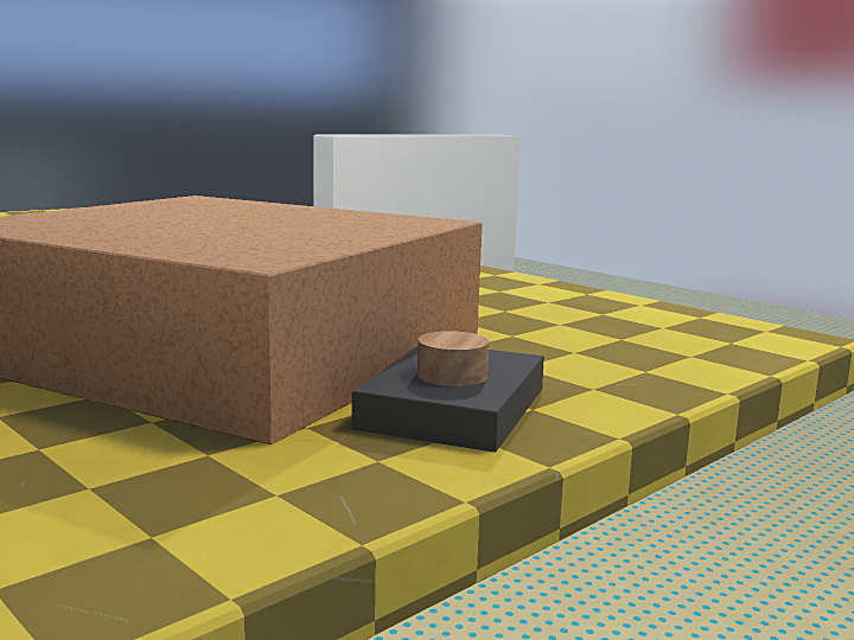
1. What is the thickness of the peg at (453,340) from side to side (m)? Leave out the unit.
0.031
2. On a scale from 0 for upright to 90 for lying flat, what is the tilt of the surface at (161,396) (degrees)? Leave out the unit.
0
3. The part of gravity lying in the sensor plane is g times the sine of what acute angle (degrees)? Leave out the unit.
76
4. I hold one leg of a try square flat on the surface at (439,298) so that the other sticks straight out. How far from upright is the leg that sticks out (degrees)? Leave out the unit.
90
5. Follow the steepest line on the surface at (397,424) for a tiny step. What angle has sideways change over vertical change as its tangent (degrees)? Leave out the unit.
0
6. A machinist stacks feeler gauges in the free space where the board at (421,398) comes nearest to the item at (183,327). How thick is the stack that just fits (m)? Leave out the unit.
0.005
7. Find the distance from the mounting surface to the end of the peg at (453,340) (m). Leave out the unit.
0.016
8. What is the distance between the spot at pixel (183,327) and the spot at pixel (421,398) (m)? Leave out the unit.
0.102
